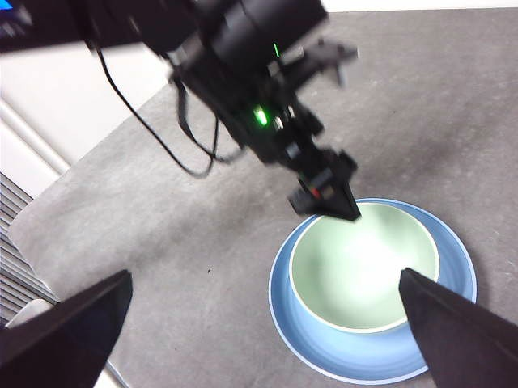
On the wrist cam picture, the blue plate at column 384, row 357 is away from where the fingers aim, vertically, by 18.7 centimeters down.
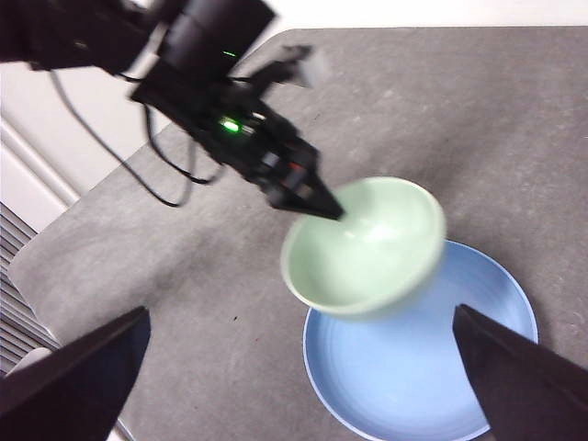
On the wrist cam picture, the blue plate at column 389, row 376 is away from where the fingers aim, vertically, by 18.7 centimeters down.
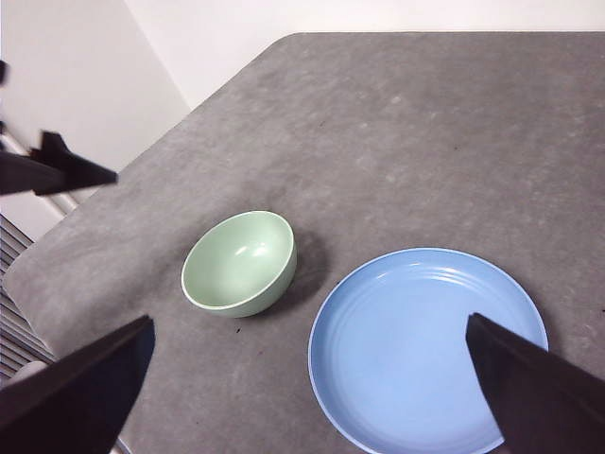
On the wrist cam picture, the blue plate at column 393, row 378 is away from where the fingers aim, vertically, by 18.7 centimeters down.
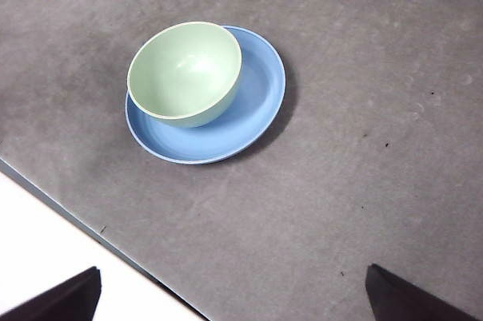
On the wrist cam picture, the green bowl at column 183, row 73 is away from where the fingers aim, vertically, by 4.4 centimeters up.
